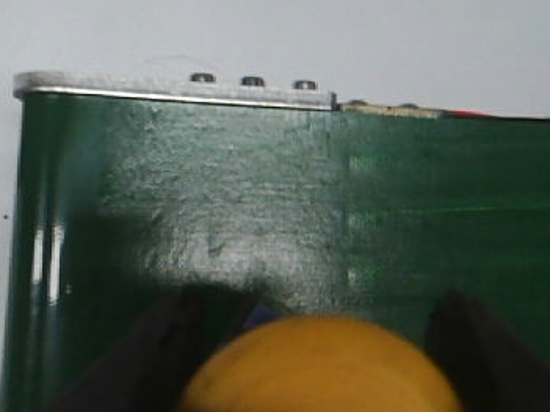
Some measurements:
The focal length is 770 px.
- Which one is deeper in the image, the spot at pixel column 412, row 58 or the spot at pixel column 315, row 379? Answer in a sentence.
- Comparing the spot at pixel column 412, row 58 and the spot at pixel column 315, row 379, the more distant object is the spot at pixel column 412, row 58.
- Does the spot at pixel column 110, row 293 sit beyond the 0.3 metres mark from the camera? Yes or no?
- no
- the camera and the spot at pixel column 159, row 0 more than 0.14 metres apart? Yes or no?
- yes
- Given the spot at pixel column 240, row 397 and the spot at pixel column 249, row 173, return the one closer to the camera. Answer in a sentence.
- Of the spot at pixel column 240, row 397 and the spot at pixel column 249, row 173, the lower depth value goes to the spot at pixel column 240, row 397.
